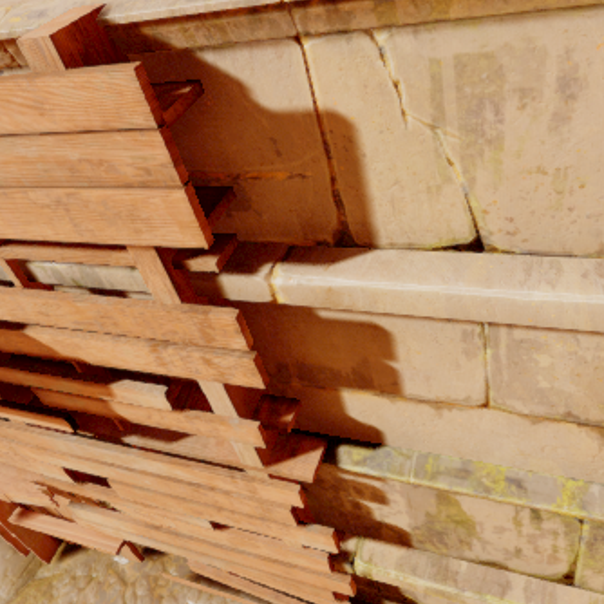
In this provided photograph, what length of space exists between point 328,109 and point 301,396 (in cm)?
155

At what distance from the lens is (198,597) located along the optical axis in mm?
4828

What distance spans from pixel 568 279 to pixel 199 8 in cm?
130

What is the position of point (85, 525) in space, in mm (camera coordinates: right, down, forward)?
(-1665, 1715, 4633)

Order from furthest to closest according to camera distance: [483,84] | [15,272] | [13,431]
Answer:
[13,431], [15,272], [483,84]

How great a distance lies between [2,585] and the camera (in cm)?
563

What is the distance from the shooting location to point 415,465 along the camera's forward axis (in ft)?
9.11

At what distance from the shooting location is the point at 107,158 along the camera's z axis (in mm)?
1726

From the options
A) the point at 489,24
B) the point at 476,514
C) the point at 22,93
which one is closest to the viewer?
the point at 489,24

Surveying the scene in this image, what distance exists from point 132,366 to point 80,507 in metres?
2.35

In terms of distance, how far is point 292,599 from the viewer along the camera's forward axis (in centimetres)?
429

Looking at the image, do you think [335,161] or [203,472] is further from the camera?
[203,472]

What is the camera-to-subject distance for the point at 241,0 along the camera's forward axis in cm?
148

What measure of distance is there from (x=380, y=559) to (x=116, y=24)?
10.0 feet

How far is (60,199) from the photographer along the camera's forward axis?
1.94m

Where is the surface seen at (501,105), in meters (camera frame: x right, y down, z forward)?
(0.53, -0.52, 1.50)

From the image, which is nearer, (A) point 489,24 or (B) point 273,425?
(A) point 489,24

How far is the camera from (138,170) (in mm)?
1717

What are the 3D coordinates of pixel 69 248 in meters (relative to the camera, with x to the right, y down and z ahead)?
(-0.92, -0.22, 2.32)

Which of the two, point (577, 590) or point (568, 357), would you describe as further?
point (577, 590)

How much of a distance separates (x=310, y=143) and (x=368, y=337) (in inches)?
34.7

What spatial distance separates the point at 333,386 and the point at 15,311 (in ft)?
4.77

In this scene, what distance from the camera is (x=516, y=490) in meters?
2.58
